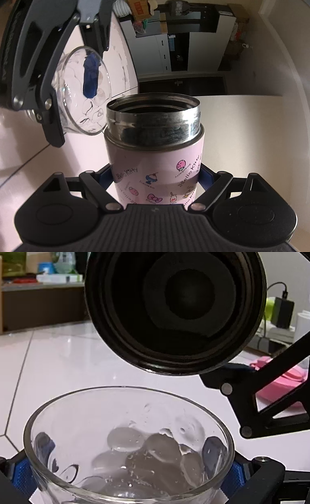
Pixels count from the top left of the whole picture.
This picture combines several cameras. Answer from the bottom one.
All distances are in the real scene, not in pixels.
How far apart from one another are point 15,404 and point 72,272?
997 mm

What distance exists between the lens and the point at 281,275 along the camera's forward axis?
106.5 centimetres

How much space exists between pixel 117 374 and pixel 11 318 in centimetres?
98.3

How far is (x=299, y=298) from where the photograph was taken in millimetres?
1039

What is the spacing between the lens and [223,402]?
1.183ft

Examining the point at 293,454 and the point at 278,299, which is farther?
the point at 278,299

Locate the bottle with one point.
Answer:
(176, 285)

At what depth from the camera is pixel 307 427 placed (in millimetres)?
144

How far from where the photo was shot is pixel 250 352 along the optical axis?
22.71 inches

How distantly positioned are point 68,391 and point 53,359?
0.378 ft

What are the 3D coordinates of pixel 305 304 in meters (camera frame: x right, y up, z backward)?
(0.575, 0.272, -1.028)

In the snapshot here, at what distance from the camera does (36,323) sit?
1287 millimetres

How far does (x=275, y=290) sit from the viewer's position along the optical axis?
3.589ft

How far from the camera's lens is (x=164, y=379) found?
1.346ft

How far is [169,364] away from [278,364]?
0.059 m

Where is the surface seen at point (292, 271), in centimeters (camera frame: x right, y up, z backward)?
(53.7, 40.2, -102.9)

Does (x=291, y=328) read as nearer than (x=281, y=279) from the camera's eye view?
Yes

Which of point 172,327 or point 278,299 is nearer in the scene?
point 172,327
